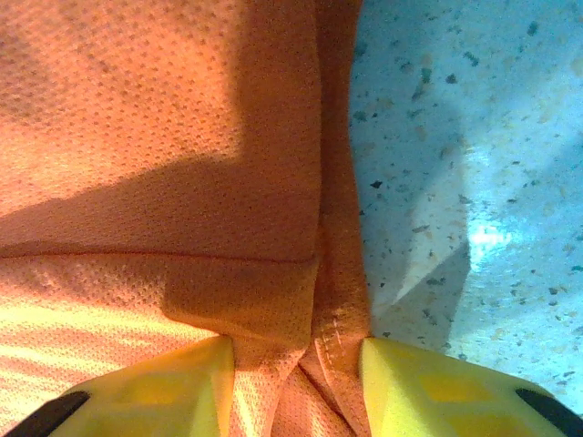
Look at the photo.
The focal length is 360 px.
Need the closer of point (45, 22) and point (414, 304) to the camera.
When point (45, 22) and point (414, 304) are compared by distance to the camera, the closer is point (45, 22).
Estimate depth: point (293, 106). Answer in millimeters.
From the viewpoint of this photo, point (293, 106) is 63 mm away.
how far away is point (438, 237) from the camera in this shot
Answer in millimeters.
Point (438, 237) is at a depth of 73 mm.
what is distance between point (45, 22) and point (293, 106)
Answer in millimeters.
Point (293, 106) lies at a distance from point (45, 22) of about 45 mm.
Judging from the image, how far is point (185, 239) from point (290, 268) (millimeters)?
A string stretched from point (185, 239) to point (290, 268) would measure 24 mm.
